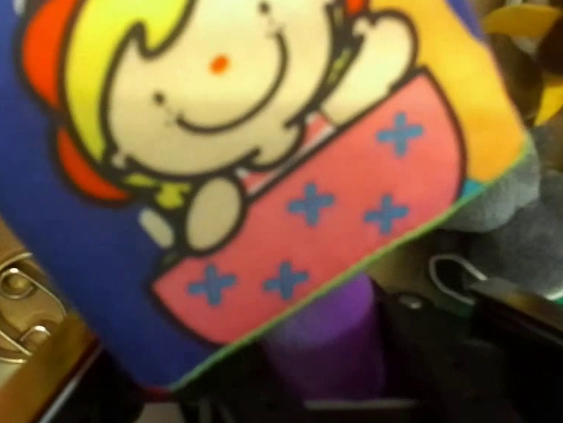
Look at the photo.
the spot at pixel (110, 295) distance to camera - 8.7 cm.
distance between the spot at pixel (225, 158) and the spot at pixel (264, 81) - 1.3 cm.
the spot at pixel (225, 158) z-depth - 8.4 cm.
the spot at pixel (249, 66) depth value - 8.0 cm.
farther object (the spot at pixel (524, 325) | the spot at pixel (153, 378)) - The spot at pixel (524, 325).
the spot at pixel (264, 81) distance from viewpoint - 8.1 cm.
